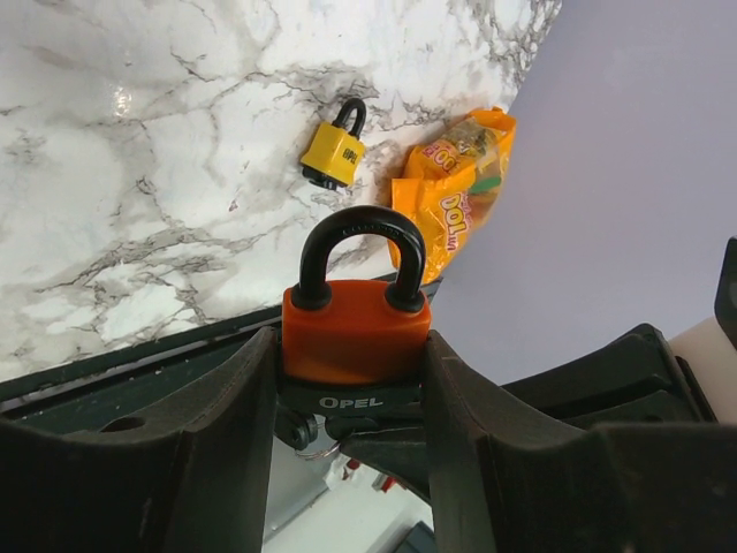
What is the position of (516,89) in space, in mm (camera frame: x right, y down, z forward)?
(187, -249, 580)

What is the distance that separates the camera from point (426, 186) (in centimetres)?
43.2

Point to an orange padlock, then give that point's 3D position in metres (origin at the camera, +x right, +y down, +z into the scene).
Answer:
(355, 328), at (-0.004, 0.013, 0.121)

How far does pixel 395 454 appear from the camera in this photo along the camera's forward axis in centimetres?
17.9

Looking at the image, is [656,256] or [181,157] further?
[656,256]

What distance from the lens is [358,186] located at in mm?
425

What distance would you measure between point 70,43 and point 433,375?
207mm

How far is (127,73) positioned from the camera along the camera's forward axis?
21.5 centimetres

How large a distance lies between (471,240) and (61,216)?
0.577 m

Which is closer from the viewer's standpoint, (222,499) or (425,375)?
(222,499)

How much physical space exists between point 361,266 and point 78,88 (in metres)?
0.350

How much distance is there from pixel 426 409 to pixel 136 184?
8.45 inches

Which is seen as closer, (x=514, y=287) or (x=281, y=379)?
(x=281, y=379)

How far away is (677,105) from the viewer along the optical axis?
532 mm

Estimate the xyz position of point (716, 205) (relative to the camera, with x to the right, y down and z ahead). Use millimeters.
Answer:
(409, -90, 528)

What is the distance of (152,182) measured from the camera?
0.847ft

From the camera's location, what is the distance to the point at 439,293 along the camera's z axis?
2.498 feet

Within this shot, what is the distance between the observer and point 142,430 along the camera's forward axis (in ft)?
0.227
